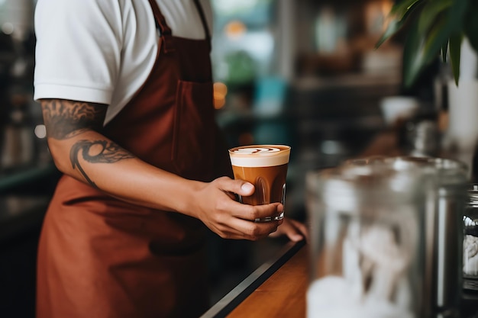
From the camera, how far is the glass of coffee seen at (262, 173)?
a. 2266 millimetres
b. 1141 millimetres
c. 8947 millimetres
d. 4503 millimetres
b
Tell me if the point at (394, 191) is beyond 700 millimetres from the camera.
a. Yes
b. No
a
What distance separates the point at (249, 217) from the camera?
a. 269 millimetres
b. 1126 millimetres
c. 550 millimetres
d. 131 millimetres
b
Is distance camera to the point at (192, 105) smaller than 4000 millimetres?
a. Yes
b. No
a
dist the glass of coffee seen at (262, 173) to the point at (394, 191)?
a. 252 millimetres
b. 538 millimetres
a
What distance is the point at (387, 226) from the camera at?
a. 946 millimetres
b. 489 millimetres
a
Can you measure the point at (249, 217) to the point at (387, 226)?
a. 371 millimetres
b. 235 millimetres
b
